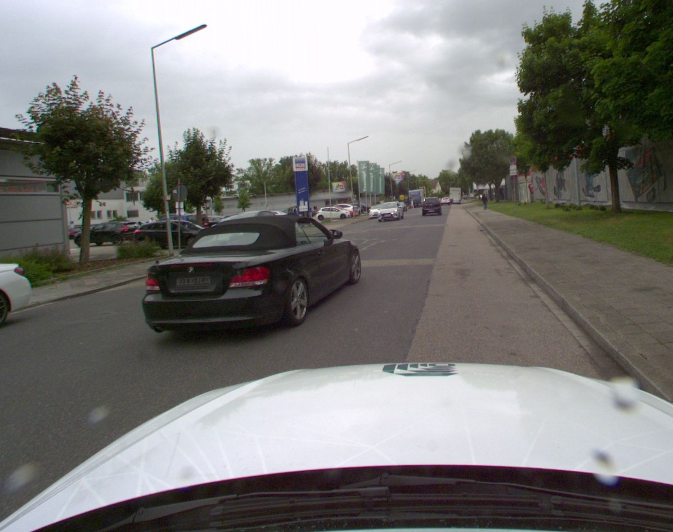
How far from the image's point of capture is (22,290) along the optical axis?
28.8 feet

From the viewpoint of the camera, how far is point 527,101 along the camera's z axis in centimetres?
1669

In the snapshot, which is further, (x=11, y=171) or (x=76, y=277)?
(x=11, y=171)

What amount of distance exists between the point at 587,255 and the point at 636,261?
134 cm

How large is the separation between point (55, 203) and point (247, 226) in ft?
60.6

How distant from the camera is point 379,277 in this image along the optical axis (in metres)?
8.68

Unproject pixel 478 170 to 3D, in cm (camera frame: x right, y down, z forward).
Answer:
(1992, -1282, 5831)

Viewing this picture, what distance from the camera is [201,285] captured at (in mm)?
5107

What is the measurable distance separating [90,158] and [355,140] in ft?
113

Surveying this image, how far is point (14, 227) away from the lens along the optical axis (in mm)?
19163

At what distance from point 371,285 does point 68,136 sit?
14.0m

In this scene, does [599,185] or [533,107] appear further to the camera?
[599,185]

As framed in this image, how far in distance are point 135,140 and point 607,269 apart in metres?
17.3

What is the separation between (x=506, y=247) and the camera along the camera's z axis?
1200 centimetres

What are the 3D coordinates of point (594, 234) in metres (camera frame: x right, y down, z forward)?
(7.09, -0.78, 11.23)

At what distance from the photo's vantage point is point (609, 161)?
15015 mm

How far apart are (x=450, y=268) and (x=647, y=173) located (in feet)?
48.6

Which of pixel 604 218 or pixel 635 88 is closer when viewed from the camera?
pixel 635 88

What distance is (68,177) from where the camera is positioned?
17.3 meters

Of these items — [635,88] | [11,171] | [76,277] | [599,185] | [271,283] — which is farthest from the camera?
[599,185]

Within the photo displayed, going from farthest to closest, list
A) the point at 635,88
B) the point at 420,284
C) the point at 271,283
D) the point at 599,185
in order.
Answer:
the point at 599,185 > the point at 635,88 > the point at 420,284 > the point at 271,283

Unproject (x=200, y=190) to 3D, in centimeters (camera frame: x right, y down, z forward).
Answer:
(-791, -462, 2839)

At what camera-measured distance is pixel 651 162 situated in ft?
56.3
